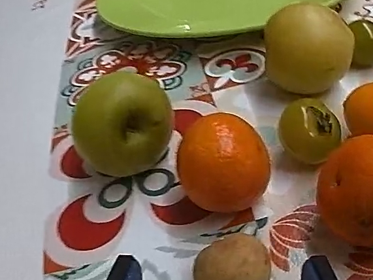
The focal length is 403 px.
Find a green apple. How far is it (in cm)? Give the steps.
Location: (121, 124)
Opposite edges: (74, 143), (171, 104)
Size in pixels = √((171 - 74)² + (143 - 104)²) = 105 px
Real size ≈ 4.7 cm
Distance = focal length × real size / size in pixels = 403 × 4.7 / 105 = 18.0 cm
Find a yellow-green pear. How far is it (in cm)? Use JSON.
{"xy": [308, 49], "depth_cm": 18.5}
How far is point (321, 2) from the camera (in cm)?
24.7
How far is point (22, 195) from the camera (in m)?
0.200
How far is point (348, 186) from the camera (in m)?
0.135
